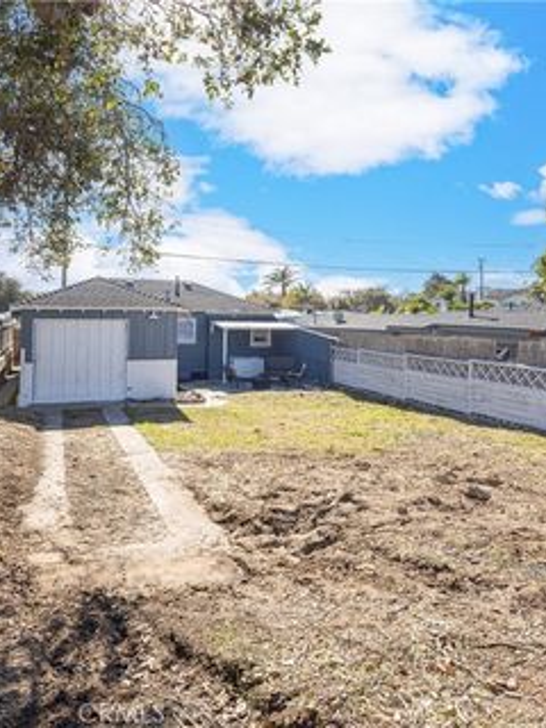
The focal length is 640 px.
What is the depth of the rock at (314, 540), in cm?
608.4
